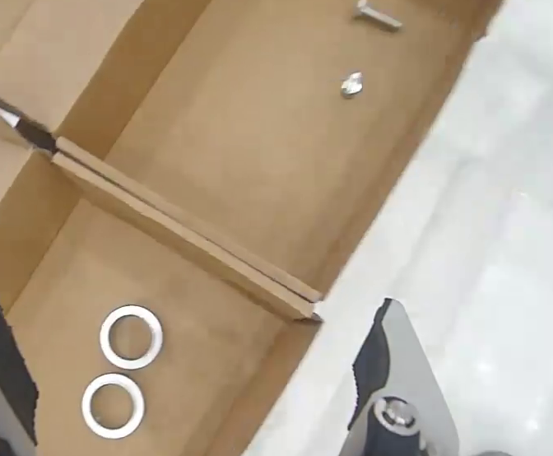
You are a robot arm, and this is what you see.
- nearer of the point at <240, 219> and the point at <6, 202>: The point at <6, 202>.
- depth to the point at <211, 326>: 30 centimeters.
- 3D dist the point at <211, 326> to the point at <39, 221>: 16 centimeters.
- the point at <39, 221> z distance from camera: 28 centimeters.
- Distance (the point at <104, 180>, the point at <285, 156>): 15 centimeters.
- depth reading for the point at <285, 156>: 34 centimeters.
